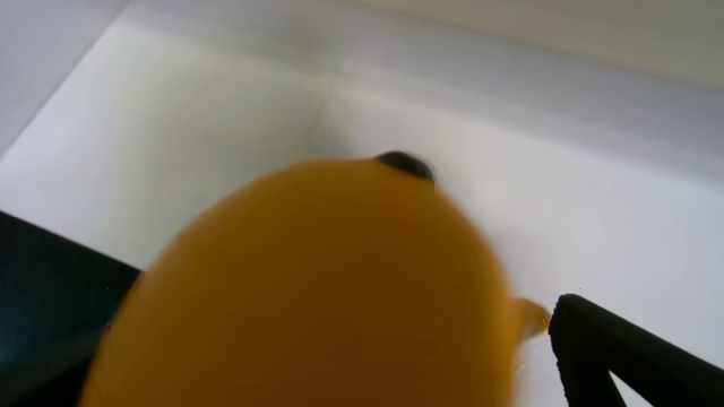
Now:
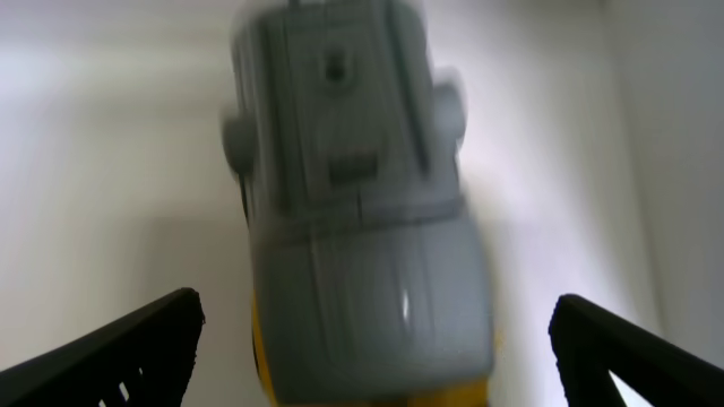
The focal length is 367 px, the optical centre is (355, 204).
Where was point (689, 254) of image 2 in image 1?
out of view
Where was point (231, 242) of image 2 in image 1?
hidden
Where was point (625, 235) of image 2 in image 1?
out of view
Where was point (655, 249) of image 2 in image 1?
out of view
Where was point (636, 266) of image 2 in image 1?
out of view
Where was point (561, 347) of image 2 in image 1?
on the gripper
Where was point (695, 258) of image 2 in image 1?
out of view
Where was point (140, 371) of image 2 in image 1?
on the gripper
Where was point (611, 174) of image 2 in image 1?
out of view
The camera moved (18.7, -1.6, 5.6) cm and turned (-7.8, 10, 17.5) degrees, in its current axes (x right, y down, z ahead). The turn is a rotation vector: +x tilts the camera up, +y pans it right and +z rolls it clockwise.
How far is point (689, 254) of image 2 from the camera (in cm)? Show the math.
Match in image 1: out of view, so can't triangulate
Depth by eye ≈ 21.0 cm
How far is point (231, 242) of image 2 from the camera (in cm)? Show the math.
Match in image 1: hidden, so can't triangulate
Depth by eye ≈ 21.7 cm
